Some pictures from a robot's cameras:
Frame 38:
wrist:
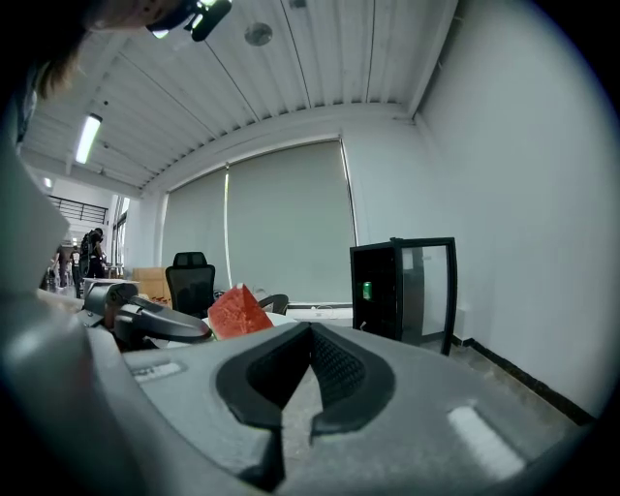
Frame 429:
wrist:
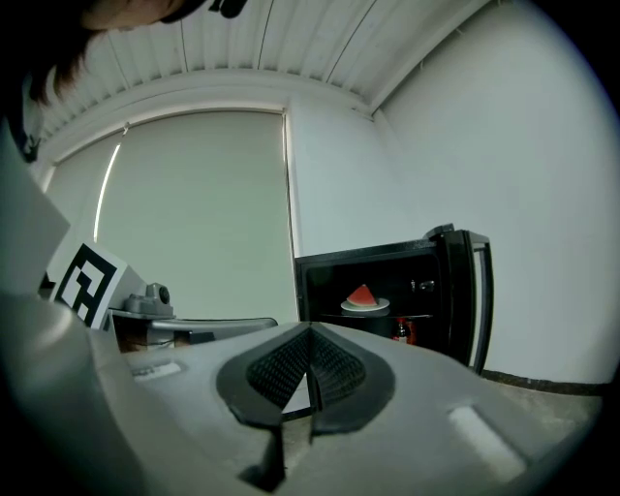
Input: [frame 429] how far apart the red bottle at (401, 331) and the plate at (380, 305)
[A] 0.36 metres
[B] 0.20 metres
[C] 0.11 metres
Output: C
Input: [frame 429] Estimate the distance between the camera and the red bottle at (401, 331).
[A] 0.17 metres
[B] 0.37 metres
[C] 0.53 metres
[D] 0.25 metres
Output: B
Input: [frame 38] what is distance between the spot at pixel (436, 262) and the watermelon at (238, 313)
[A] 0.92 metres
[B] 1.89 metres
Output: A
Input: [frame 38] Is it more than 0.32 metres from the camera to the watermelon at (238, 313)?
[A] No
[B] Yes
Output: A
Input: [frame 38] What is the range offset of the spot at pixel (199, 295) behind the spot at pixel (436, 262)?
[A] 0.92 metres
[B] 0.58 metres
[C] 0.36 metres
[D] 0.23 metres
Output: B
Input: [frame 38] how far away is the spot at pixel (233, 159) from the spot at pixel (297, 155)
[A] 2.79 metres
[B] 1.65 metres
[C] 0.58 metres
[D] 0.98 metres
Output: D
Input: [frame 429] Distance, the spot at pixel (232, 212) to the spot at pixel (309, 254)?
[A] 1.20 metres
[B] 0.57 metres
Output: B
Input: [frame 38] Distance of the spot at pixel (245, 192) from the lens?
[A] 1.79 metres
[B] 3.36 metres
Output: A
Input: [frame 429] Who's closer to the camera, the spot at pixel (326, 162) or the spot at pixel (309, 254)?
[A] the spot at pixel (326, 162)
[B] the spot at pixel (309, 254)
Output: B
